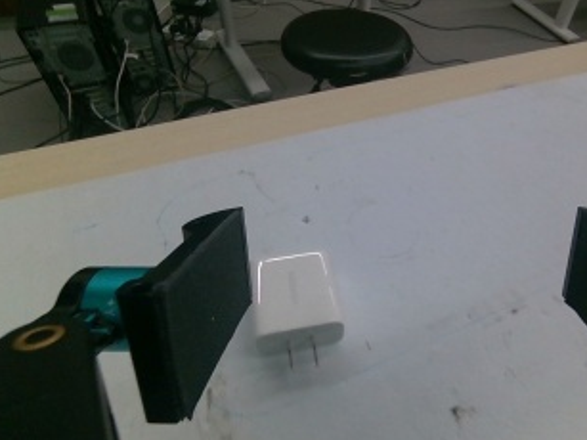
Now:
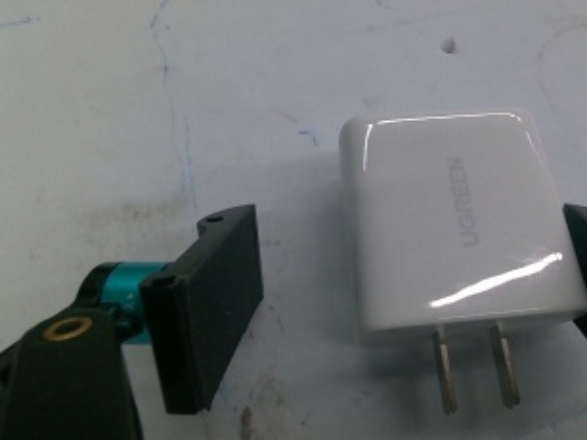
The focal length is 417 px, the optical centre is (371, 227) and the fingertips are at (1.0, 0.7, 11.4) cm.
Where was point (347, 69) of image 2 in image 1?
[255, 235]
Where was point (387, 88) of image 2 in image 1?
[274, 243]
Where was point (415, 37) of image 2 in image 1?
[289, 216]
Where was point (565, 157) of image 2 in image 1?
[357, 266]
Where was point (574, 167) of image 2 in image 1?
[362, 270]
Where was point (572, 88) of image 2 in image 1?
[363, 234]
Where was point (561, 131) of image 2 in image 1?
[356, 254]
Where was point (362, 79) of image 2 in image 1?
[262, 239]
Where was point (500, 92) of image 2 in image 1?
[329, 239]
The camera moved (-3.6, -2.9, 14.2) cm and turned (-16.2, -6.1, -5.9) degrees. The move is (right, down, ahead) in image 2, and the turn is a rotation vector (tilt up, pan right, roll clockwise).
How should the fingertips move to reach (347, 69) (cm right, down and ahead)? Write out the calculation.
Match in image 1: (255, 235)
Lens distortion: small
Without the rotation = (255, 235) rotated by (16.2, 6.1, 5.9) degrees = (304, 106)
Shift in x = 304 - 347 = -43 px
Pixels from centre = 304 - 371 = -67 px
Depth = (focal length × move right - pixels from centre × move ahead) / shift = (417 × (-3.6) - (-67) × 14.2) / (-43) = (-1501.2 - (-951.4)) / (-43) = -549.8 / (-43) = 12.8 cm
Right of the camera = (x - centre x) × depth / focal length = (347 - 371) × 12.8 / 417 = -0.7 cm
Down from the camera = (y - centre y) × depth / focal length = (69 - 227) × 12.8 / 417 = -4.8 cm
Offset = (right, down, depth) - fingertips = (-0.7, -4.8, 12.8) - (1.0, 0.7, 11.4) = (-1.7, -5.5, 1.4) cm
If I closed now, would that point be between the fingertips? no
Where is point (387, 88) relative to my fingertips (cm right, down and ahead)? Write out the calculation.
Match in image 1: (274, 243)
Lens distortion: small
Without the rotation = (274, 243) rotated by (16.2, 6.1, 5.9) degrees = (323, 116)
Shift in x = 323 - 387 = -64 px
Pixels from centre = 323 - 371 = -48 px
Depth = (focal length × move right - pixels from centre × move ahead) / shift = (417 × (-3.6) - (-48) × 14.2) / (-64) = (-1501.2 - (-681.6)) / (-64) = -819.6 / (-64) = 12.8 cm
Right of the camera = (x - centre x) × depth / focal length = (387 - 371) × 12.8 / 417 = 0.5 cm
Down from the camera = (y - centre y) × depth / focal length = (88 - 227) × 12.8 / 417 = -4.3 cm
Offset = (right, down, depth) - fingertips = (0.5, -4.3, 12.8) - (1.0, 0.7, 11.4) = (-0.5, -5.0, 1.4) cm
If I closed now, would that point be between the fingertips? no
